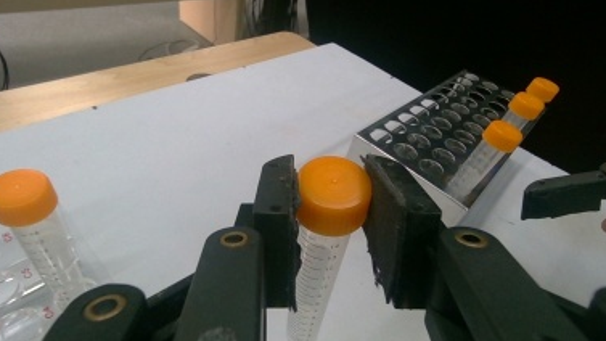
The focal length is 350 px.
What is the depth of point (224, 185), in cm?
31.6
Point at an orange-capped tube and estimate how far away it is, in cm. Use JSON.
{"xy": [335, 188], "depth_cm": 9.5}
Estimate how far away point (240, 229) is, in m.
0.075
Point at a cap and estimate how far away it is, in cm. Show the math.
Pixel: (500, 135)
Edges: (489, 126), (517, 145)
Apparent size = sqrt((517 - 489)^2 + (145 - 126)^2) = 34 px
Physical size: about 2.0 cm
Distance from the camera = focal length * physical size / apparent size = 350 * 2.0 / 34 = 20.6 cm
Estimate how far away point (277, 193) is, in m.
0.085
